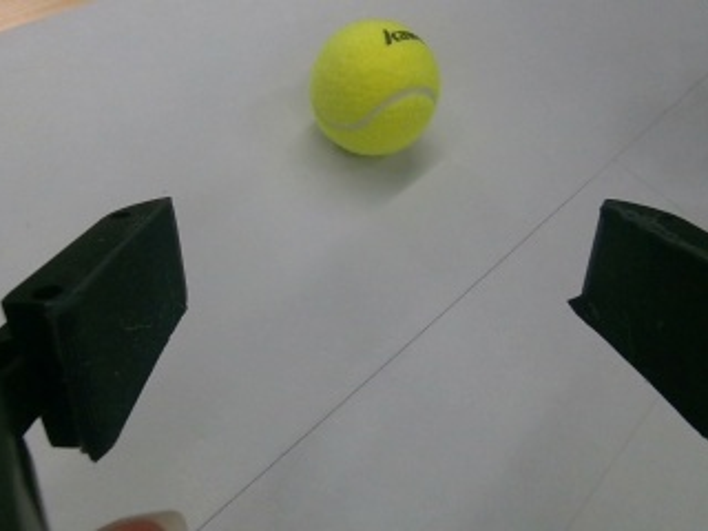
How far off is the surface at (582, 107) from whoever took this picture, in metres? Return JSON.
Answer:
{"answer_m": 0.315}
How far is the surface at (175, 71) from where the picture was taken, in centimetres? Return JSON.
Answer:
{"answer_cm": 28.5}
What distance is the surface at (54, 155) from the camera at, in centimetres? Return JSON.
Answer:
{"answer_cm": 24.2}
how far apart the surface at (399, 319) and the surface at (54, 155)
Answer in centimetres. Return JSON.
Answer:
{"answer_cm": 19.2}
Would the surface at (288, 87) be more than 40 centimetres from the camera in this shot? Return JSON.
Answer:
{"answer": false}
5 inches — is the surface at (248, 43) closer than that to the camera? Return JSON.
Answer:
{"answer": false}
